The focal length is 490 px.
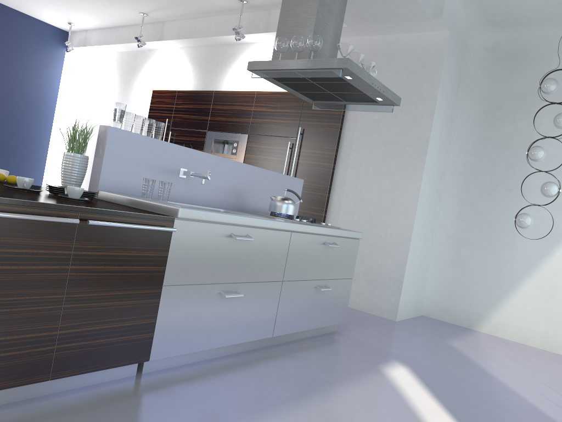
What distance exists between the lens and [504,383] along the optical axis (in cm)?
365

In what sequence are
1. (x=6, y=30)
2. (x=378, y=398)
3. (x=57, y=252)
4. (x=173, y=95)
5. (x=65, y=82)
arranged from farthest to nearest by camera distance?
(x=65, y=82), (x=6, y=30), (x=173, y=95), (x=378, y=398), (x=57, y=252)

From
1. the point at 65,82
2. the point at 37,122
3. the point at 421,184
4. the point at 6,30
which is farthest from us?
the point at 65,82

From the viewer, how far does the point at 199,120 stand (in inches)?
286

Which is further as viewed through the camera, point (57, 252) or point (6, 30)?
point (6, 30)

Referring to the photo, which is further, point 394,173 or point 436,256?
point 436,256

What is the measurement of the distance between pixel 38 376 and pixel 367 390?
6.04 ft

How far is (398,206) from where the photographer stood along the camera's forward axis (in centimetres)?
541

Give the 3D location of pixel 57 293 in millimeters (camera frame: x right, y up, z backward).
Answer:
(-949, -350, -2065)

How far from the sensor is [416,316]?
19.1 feet

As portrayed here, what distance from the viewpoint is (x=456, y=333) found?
206 inches

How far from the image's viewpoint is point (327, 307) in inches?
158

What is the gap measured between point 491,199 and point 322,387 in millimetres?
3745

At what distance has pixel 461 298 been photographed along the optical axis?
5.76 m

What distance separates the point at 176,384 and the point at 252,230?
1013 millimetres

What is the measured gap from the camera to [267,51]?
22.0 ft

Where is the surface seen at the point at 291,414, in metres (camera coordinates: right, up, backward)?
(0.05, -1.01, -2.42)

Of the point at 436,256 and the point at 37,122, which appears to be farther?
the point at 37,122

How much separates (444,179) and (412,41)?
1.66m

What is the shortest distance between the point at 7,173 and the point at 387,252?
214 inches

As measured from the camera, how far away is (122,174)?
3.06 meters

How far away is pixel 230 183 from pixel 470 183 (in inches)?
130

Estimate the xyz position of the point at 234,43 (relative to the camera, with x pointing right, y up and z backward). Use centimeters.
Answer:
(-68, 242, -705)
